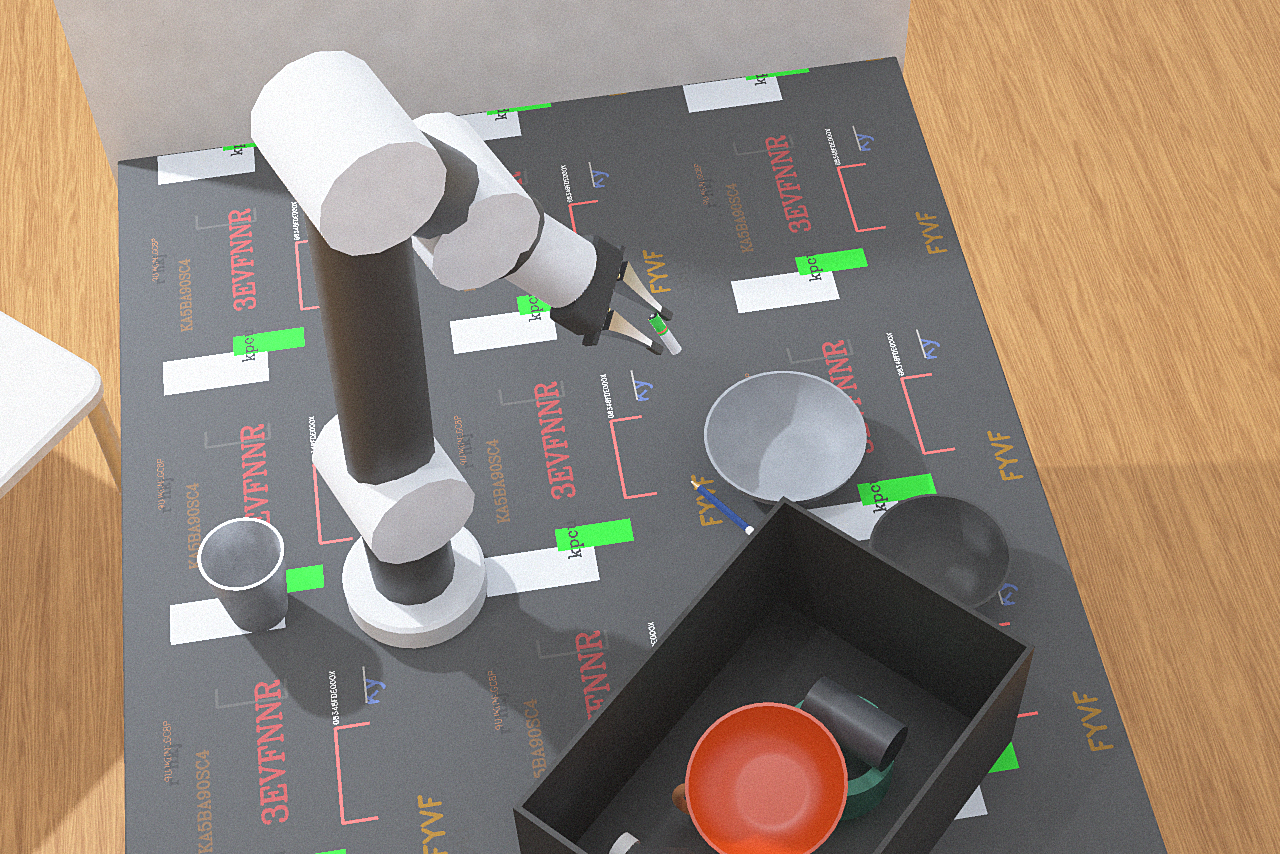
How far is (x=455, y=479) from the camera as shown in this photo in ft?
5.84

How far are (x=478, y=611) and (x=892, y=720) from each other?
16.63 inches

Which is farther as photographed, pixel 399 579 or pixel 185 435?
pixel 185 435

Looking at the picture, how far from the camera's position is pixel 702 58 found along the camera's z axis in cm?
235.1

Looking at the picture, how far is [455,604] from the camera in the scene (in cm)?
192.6

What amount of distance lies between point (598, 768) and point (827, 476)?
42.8 centimetres

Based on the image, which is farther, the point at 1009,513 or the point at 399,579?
the point at 1009,513

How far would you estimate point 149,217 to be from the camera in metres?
2.28

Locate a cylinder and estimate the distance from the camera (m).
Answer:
(856,723), 1.770 m

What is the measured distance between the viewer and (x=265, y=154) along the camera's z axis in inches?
59.41

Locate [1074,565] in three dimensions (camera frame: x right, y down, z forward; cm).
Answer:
(63.9, 20.4, 300.3)

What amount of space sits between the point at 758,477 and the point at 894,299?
0.28 m

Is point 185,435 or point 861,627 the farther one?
point 185,435

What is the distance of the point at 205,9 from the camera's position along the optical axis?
2179 millimetres

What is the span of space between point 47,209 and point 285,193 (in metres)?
1.35

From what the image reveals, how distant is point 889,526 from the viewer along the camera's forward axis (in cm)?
196.6

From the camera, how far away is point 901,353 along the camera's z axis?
2.13 m

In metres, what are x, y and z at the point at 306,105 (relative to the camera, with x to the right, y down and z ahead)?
(-0.241, -0.232, 1.472)
